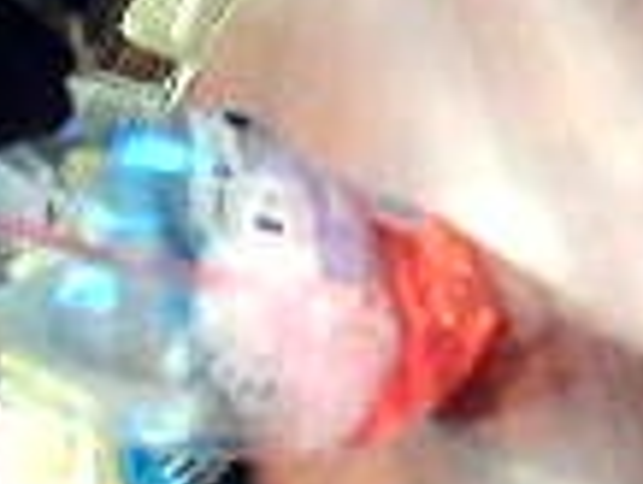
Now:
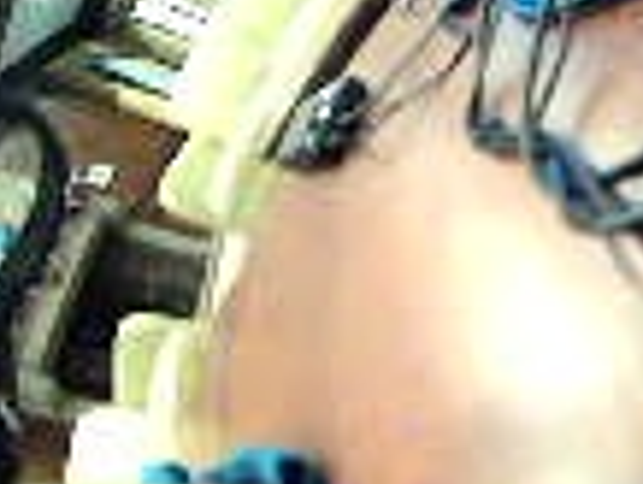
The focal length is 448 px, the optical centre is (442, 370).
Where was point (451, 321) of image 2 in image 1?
[382, 6]
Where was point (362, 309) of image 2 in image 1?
[321, 25]
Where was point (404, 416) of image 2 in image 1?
[340, 68]
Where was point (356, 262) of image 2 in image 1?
[321, 1]
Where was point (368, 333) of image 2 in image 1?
[323, 36]
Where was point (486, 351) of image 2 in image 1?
[401, 11]
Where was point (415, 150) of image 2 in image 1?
out of view
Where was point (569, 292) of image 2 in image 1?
out of view
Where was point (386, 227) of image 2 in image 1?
out of view
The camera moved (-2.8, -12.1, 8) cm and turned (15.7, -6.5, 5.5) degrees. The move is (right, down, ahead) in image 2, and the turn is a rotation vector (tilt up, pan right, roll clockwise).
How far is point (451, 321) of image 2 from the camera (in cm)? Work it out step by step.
Same point in image 1: (382, 6)
Lens distortion: too large to triangulate
Depth ≈ 17.7 cm
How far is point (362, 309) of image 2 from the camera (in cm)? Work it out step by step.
Same point in image 1: (321, 25)
Lens distortion: too large to triangulate
Depth ≈ 23.6 cm
